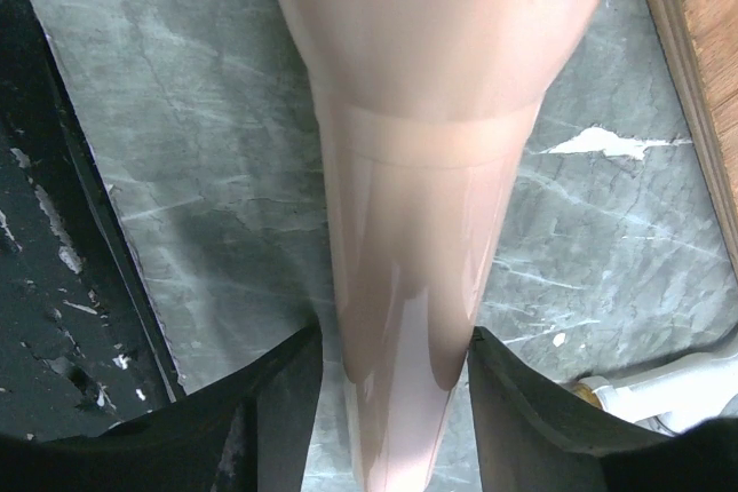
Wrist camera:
(1) The mic seen at (420, 229) stays put; to reach it, must the white fitting seen at (693, 377) move farther from the camera or closer to it?
Solution: closer
(2) Which direction, right or left, would a robot push the mic seen at (420, 229) to get it to the white fitting seen at (693, 377)?
Solution: right
(3) For the white fitting seen at (693, 377) to reach the mic seen at (420, 229), which vertical direction in the image does it need to move?
Solution: up
